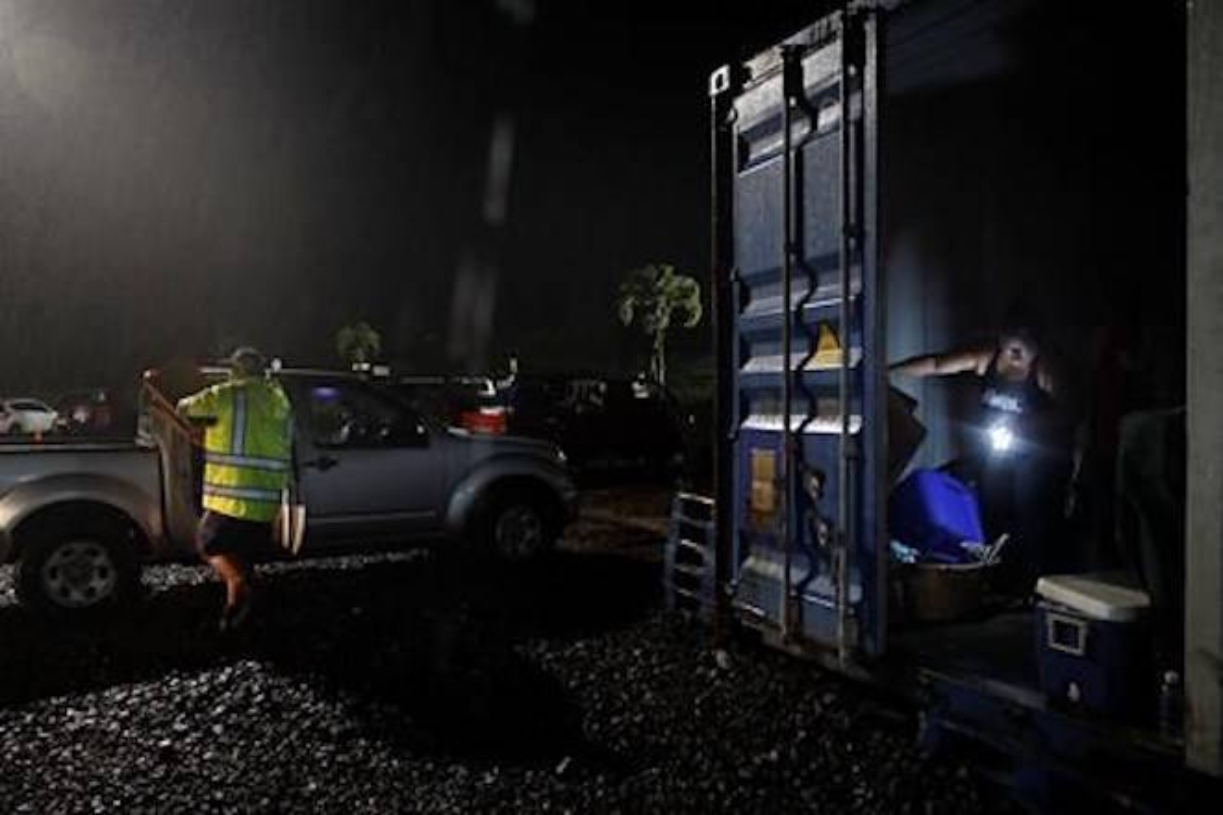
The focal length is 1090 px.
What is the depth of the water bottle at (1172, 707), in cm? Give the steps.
Opposite edges: (1172, 669), (1170, 736)
Physical size ~ 19.4 cm
Size in the image = sqrt((1172 - 1170)**2 + (736 - 669)**2) = 67 px
Distance = focal length * physical size / size in the image = 1090 * 19.4 / 67 = 315.6 cm
